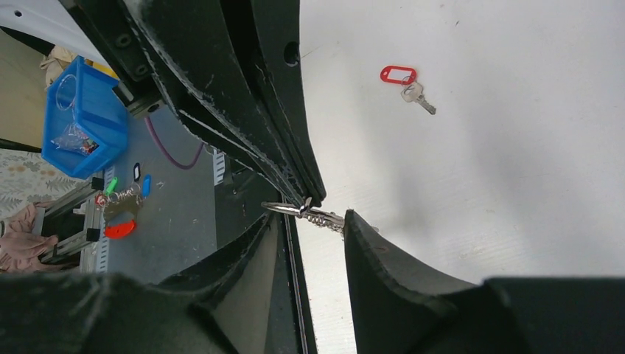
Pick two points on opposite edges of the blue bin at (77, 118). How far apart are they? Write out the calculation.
True size: about 19.4 cm
Opposite edges: (45, 114), (126, 121)
Apparent size = sqrt((126 - 45)^2 + (121 - 114)^2) = 81 px
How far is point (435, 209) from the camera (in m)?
0.341
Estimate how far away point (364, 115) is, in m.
0.417
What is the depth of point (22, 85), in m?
2.173
